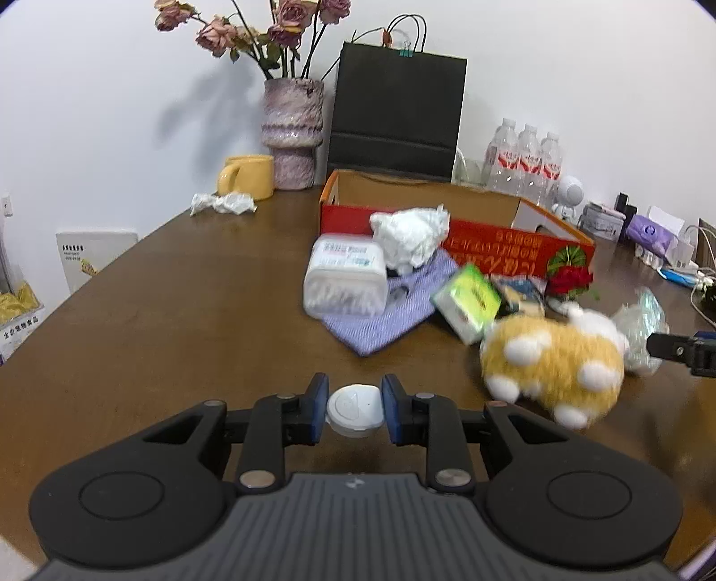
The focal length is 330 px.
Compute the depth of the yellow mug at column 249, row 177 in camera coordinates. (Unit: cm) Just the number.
55.7
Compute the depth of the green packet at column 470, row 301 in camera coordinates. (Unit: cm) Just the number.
26.1
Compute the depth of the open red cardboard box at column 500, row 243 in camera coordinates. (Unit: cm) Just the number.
33.0
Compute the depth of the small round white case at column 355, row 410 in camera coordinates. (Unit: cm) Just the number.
12.8
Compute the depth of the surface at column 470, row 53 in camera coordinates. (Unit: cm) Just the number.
59.2
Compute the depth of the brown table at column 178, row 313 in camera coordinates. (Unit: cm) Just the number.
26.2
